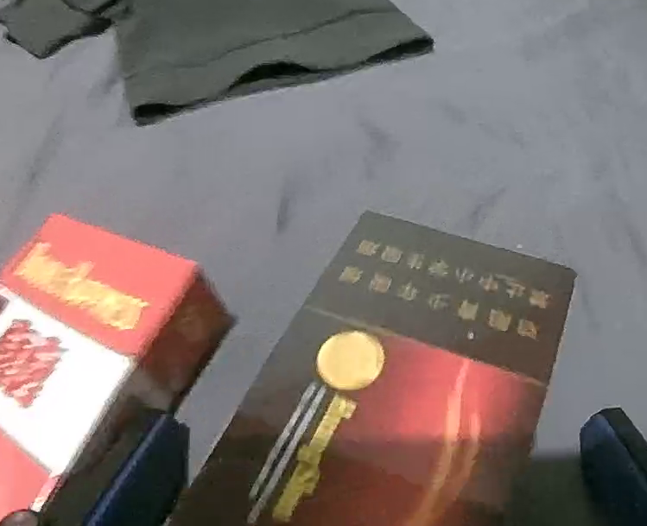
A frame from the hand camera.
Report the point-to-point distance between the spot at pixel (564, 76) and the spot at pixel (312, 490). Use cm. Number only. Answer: 19.5
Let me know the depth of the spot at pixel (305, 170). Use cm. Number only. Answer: 16.8
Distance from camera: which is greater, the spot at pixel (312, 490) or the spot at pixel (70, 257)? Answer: spot at pixel (70, 257)
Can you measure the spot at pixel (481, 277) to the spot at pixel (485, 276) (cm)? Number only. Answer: 0.1
